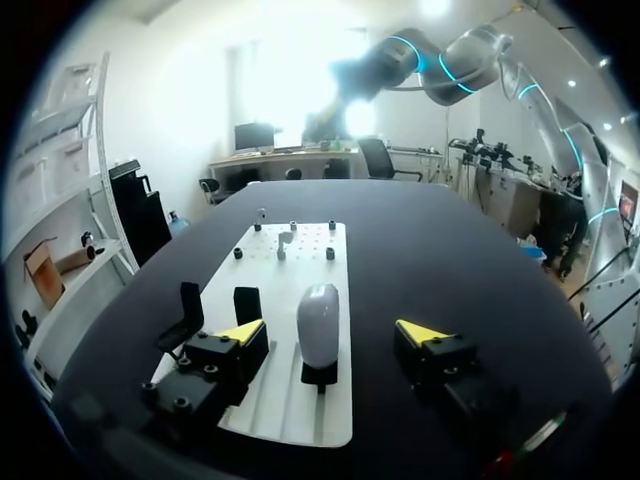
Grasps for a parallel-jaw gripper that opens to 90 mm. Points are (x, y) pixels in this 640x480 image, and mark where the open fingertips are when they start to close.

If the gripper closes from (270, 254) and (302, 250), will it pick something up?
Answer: Yes

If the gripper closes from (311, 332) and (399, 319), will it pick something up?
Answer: No

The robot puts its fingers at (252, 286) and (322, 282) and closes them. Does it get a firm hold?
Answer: No

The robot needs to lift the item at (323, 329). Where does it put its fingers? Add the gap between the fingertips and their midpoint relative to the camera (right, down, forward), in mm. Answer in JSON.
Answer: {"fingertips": [[284, 341], [355, 342]], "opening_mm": 45, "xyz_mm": [-6, 60, 119]}

